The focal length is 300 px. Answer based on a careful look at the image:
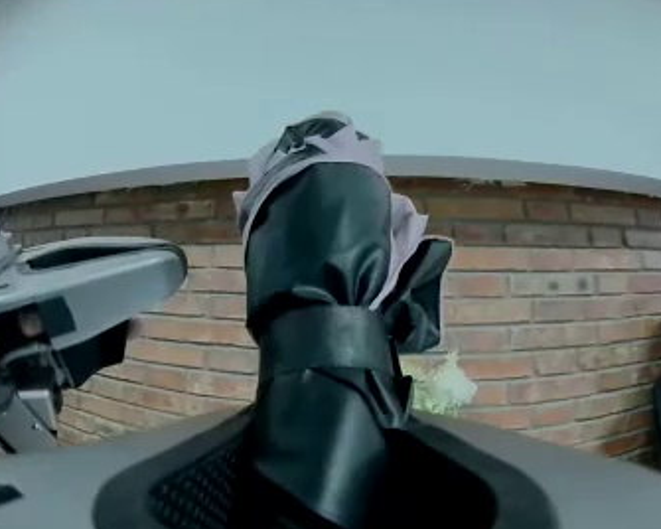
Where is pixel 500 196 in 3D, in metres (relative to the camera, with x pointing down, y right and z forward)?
(-0.157, 0.396, 0.632)

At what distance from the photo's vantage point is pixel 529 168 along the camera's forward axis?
528 mm

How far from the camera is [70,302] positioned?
0.358 ft

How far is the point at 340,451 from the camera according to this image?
0.070 m

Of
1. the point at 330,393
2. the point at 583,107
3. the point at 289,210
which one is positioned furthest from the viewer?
the point at 583,107

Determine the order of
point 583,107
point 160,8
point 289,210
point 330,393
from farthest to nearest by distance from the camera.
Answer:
point 160,8, point 583,107, point 289,210, point 330,393

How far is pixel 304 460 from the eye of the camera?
7.0cm

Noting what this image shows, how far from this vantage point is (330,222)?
106mm

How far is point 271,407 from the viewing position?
3.26 inches

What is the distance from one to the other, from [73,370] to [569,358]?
843 mm

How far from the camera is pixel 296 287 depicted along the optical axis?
98 millimetres

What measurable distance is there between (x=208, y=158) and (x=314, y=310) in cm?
56.8

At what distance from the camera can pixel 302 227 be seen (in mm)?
105

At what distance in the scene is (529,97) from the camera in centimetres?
52.2

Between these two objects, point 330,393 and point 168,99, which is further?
point 168,99

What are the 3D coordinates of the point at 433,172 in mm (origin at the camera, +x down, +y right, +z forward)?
(-191, 215, 590)

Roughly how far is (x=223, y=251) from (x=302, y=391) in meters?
0.636

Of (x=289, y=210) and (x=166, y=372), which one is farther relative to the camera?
(x=166, y=372)

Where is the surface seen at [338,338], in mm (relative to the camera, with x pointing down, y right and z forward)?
(23, 2, 91)

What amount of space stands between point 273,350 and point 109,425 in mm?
871

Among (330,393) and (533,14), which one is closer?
(330,393)

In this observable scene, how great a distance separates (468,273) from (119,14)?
131.0 cm

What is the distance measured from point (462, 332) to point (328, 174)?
589 millimetres
